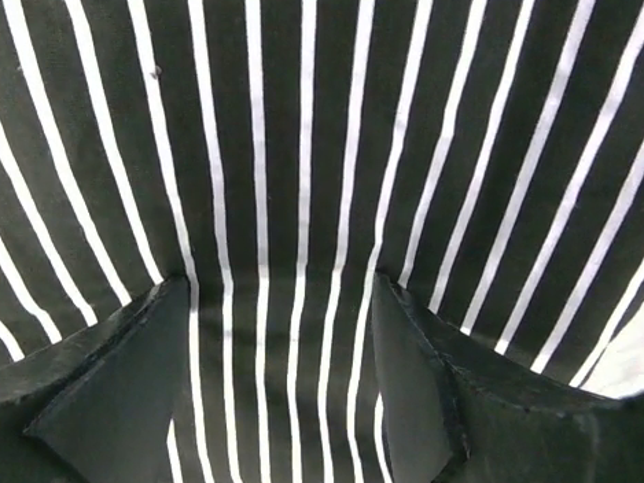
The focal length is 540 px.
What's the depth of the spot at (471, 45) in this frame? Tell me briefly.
It's about 11.1 cm away.
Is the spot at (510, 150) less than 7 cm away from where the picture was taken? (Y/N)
N
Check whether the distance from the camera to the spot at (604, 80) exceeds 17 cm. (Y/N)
N
